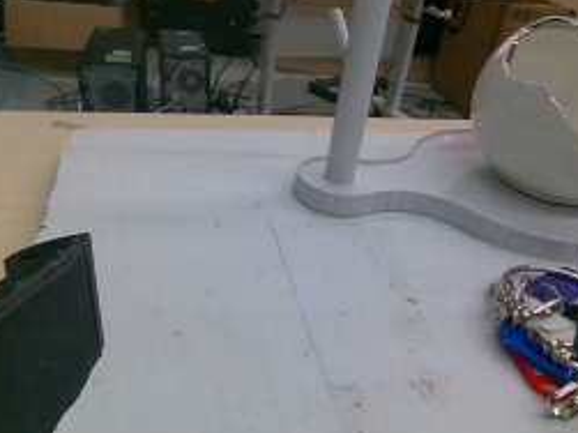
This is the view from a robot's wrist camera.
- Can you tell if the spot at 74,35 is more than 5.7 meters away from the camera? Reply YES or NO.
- NO
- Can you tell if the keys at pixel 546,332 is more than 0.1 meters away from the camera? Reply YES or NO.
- YES
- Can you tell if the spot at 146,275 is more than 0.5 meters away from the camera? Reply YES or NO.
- NO
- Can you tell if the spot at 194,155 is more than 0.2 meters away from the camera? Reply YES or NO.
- YES
